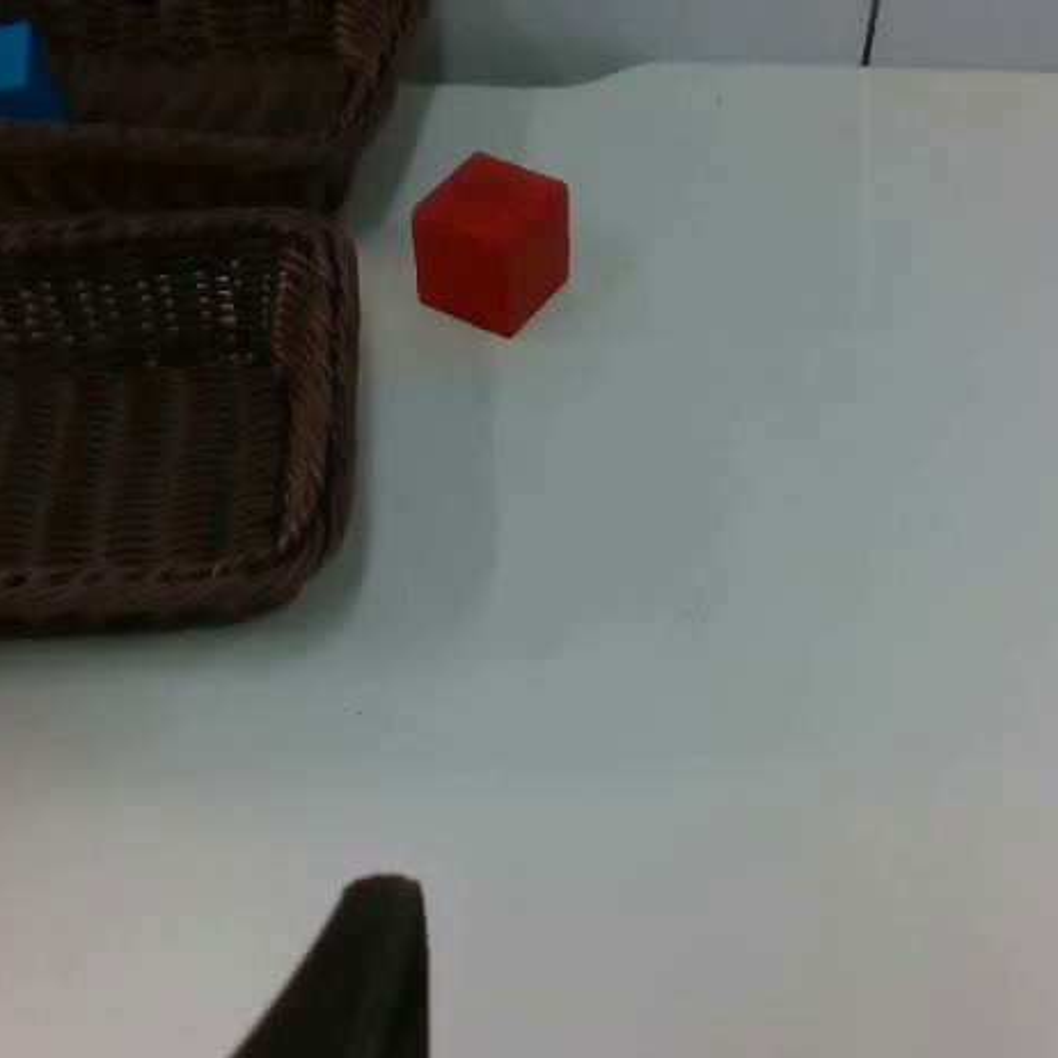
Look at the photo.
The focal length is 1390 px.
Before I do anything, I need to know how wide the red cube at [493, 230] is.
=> The width of the red cube at [493, 230] is 0.073 metres.
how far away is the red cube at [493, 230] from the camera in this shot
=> Relative to the camera, the red cube at [493, 230] sits at a depth of 0.562 metres.
